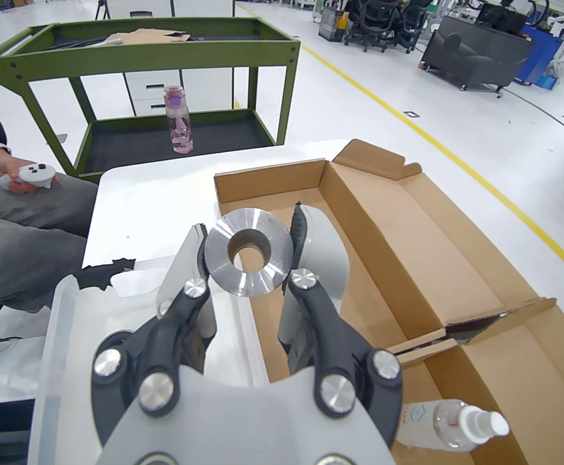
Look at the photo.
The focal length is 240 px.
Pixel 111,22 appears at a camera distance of 60.2 cm.
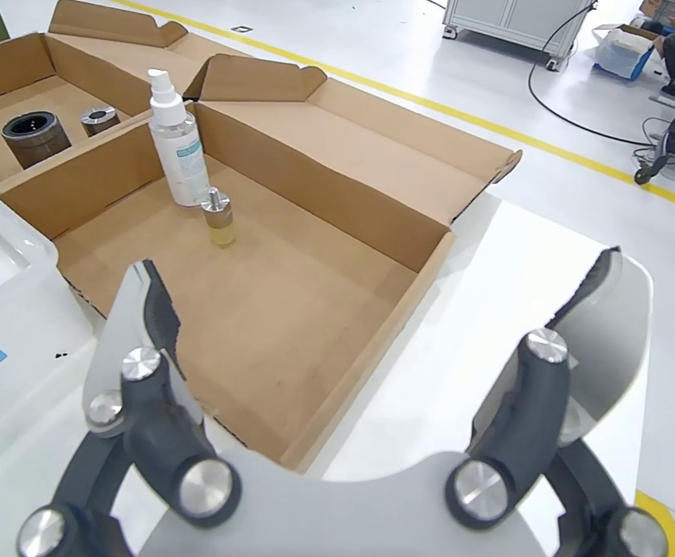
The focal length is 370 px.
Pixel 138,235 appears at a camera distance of 37.0 cm.
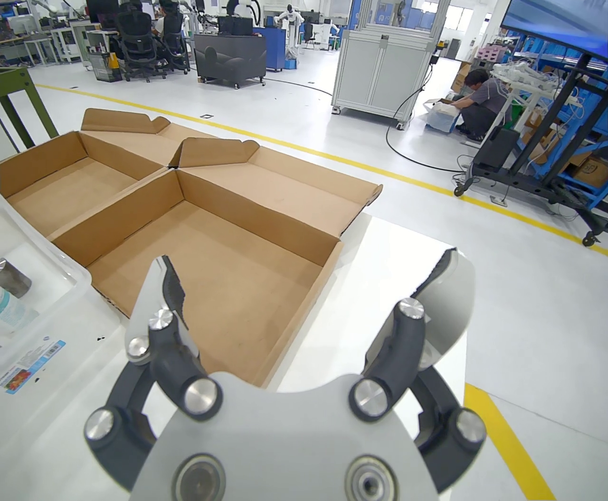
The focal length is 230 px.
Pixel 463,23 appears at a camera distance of 417.6 cm.
